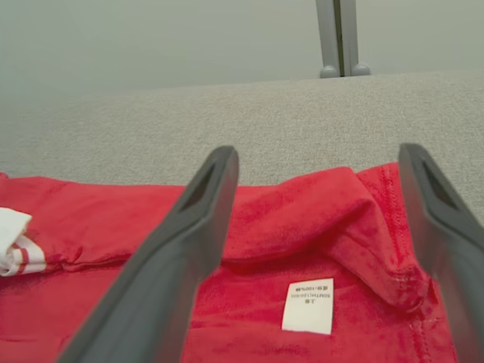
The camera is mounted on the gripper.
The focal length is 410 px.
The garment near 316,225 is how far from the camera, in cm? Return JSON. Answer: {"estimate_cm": 23.4}
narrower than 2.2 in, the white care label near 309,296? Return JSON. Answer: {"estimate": true}
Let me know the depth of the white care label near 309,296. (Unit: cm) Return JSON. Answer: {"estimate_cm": 22.4}
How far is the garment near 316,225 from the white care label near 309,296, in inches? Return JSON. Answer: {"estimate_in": 1.5}
